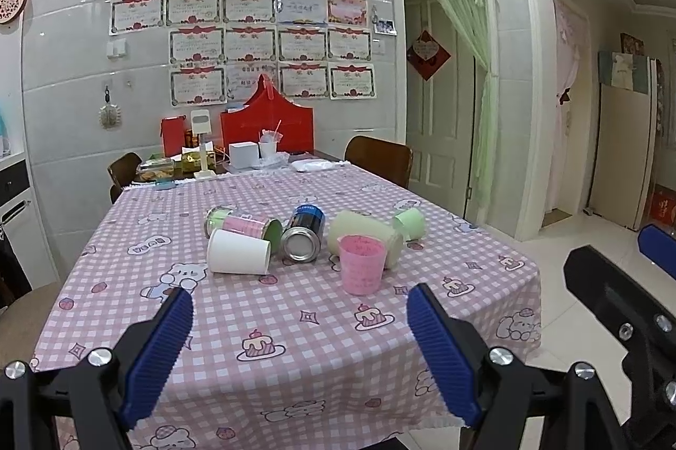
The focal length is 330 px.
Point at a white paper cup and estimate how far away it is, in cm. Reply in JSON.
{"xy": [237, 254], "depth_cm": 47.3}
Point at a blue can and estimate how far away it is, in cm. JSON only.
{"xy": [302, 235], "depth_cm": 50.9}
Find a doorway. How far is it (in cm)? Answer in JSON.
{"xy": [441, 103], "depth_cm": 239.0}
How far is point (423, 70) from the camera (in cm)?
240.9
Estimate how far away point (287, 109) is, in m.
1.40
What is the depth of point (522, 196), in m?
2.00
